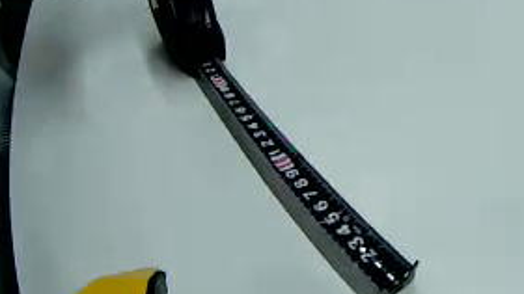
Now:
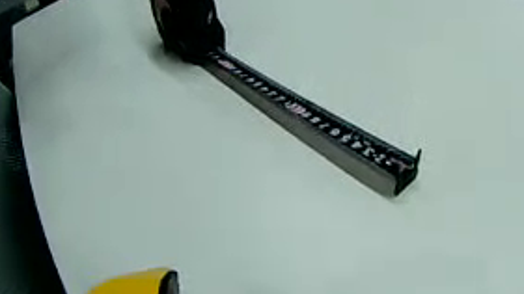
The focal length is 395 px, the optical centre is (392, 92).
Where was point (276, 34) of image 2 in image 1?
[289, 41]
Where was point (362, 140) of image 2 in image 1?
[348, 221]
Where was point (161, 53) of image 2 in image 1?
[158, 56]
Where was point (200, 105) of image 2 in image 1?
[183, 130]
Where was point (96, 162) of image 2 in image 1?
[70, 185]
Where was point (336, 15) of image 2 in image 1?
[364, 21]
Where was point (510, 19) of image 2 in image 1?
out of view
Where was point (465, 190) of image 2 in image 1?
out of view
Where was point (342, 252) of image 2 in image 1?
out of view
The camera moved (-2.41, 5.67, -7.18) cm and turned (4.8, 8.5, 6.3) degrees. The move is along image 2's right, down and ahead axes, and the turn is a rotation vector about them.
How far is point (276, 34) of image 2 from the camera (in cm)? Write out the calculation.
Same point in image 1: (289, 41)
Lens distortion: small
With the camera's turn undone = (289, 41) rotated by (-4.8, -8.5, -6.3) degrees = (221, 88)
Disparity in x = 221 - 276 = -55 px
Pixels from centre = 221 - 392 = -171 px
Depth = (focal length × move right - pixels from centre × move ahead) / disparity = (395 × (-2.41) - (-171) × (-7.18)) / (-55) = (-951.95 - 1227.78) / (-55) = -2179.73 / (-55) = 39.6 cm
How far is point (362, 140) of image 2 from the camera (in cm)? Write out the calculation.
Same point in image 1: (348, 221)
Lens distortion: too large to triangulate
Depth by eye ≈ 26.1 cm
